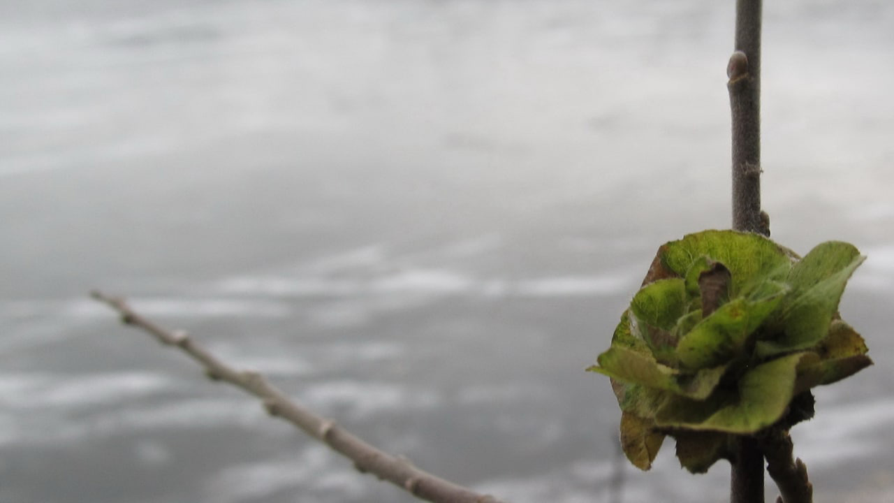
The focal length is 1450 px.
Tell me the distance from the viewpoint to the green leaf near <738, 403>. (Unit: cm) Leave out the unit.
Answer:
19.3
How wide is the green rosette of leaves near <730, 343>, for grasping purposes? (Unit: cm) Leave out the unit.
Answer:
3.9
Give me the depth of the green rosette of leaves near <730, 343>. (Unit: cm) Leave out the unit.
Answer:
19.6
Sanity check: how long is the green leaf near <738, 403> really? (Unit: cm) Leave out the unit.
Answer:
2.2
